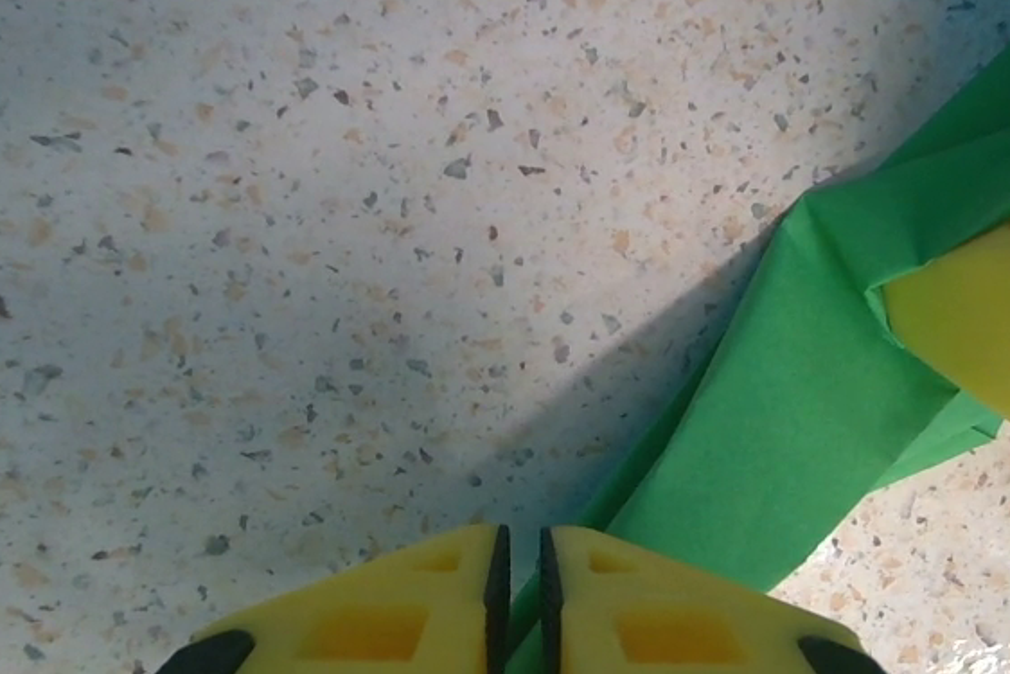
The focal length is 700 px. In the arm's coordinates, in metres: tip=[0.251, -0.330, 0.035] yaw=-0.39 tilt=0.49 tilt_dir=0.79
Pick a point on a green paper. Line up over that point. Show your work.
Green paper: at (809, 410)
Spot straight below the gripper: (498, 506)
Gap right in the image ≈ 0.052 m
Gap up in the image ≈ 0.016 m
Image right, in the arm's axes = (cos(yaw), sin(yaw)) = (cos(-0.39), sin(-0.39)) = (0.925, -0.380)
Image up, in the arm's axes = (-sin(yaw), cos(yaw)) = (0.380, 0.925)
Move = gap right × image right + gap up × image up = 0.052 × (0.925, -0.380) + 0.016 × (0.380, 0.925) = (0.054, -0.005) m
New position = tip + move = (0.251, -0.330) + (0.054, -0.005) = (0.305, -0.335) m
Length of the move = √(0.054² + (-0.005)²) = 0.054 m
Lined up to begin with (within 0.02 m)? 0.054 ≥ 0.02, so no
